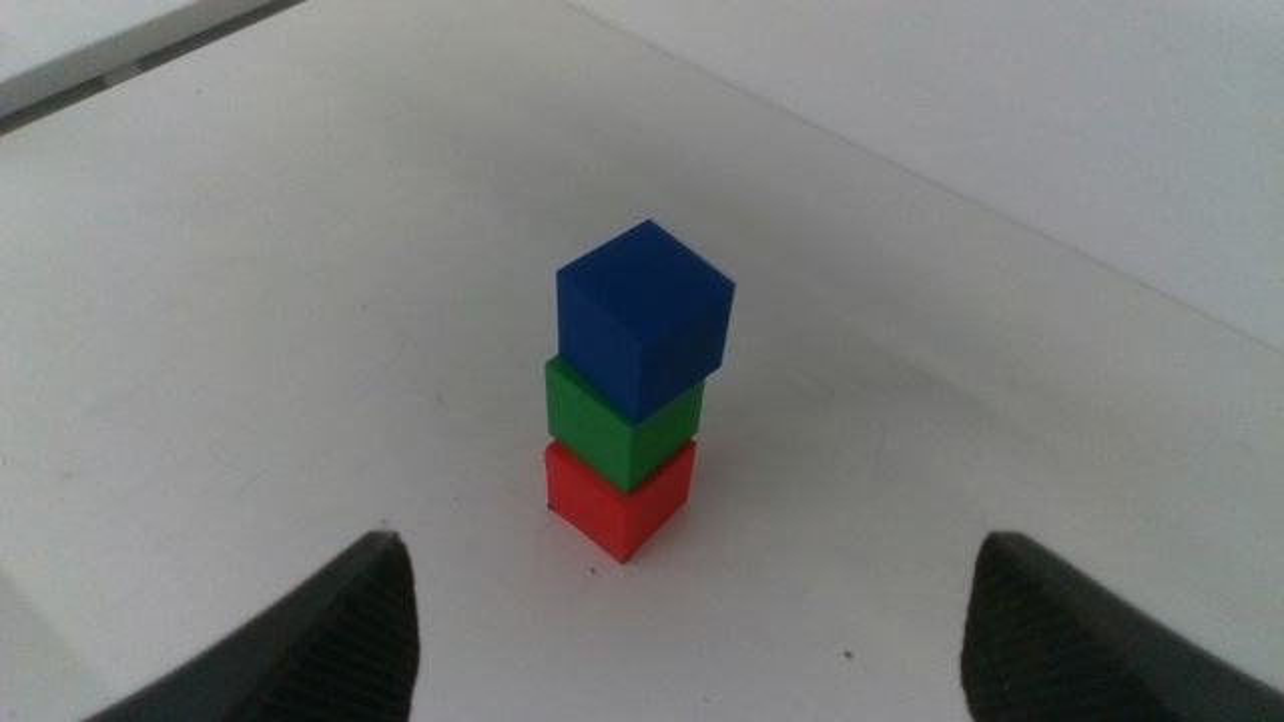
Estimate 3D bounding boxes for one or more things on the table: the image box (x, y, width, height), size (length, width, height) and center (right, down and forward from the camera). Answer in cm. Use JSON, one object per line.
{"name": "red cube", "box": [546, 441, 150, 123], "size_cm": [6.5, 3.7, 4.9], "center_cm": [-1.1, 6.9, 42.0]}

